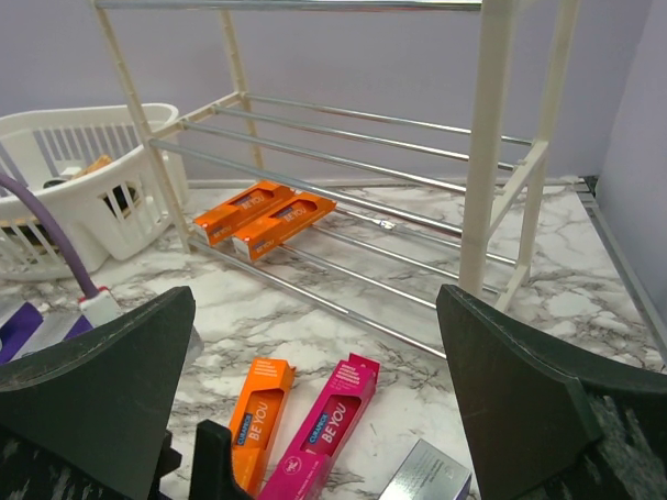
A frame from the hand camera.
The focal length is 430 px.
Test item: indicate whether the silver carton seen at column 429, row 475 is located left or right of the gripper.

Right.

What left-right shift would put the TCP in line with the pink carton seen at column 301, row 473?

Left 0.7 in.

